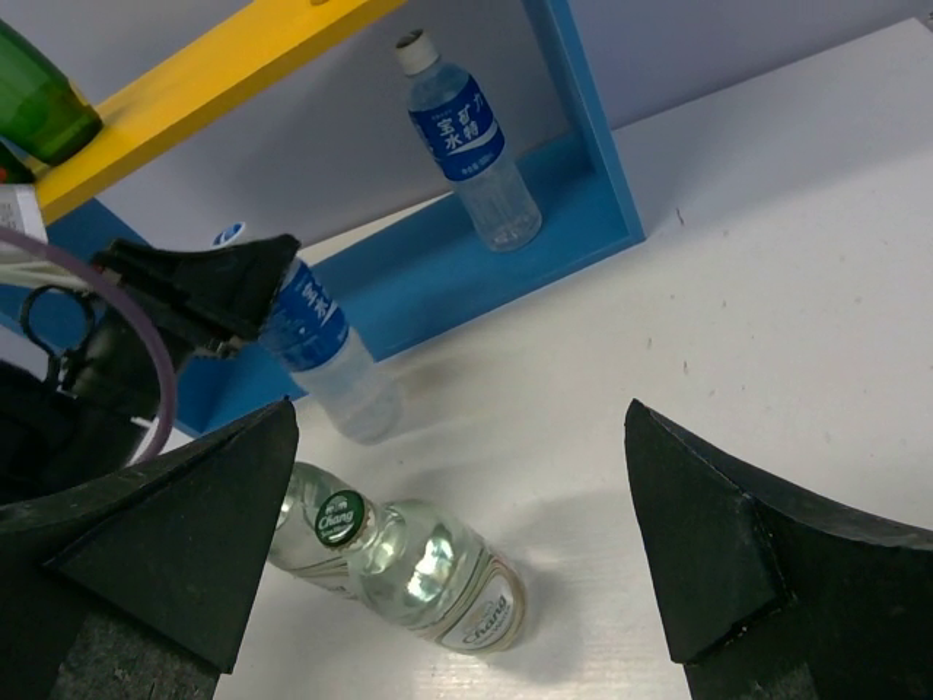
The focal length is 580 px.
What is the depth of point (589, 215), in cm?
54.6
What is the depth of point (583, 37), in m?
0.565
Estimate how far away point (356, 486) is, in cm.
49.3
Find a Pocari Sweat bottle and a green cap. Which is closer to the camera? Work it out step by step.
Pocari Sweat bottle: at (448, 108), depth ≈ 45.2 cm
Green cap: at (341, 514), depth ≈ 26.0 cm
Compare the depths: 26.0 < 45.2
Closer: green cap
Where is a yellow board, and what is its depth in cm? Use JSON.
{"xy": [270, 37], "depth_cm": 40.1}
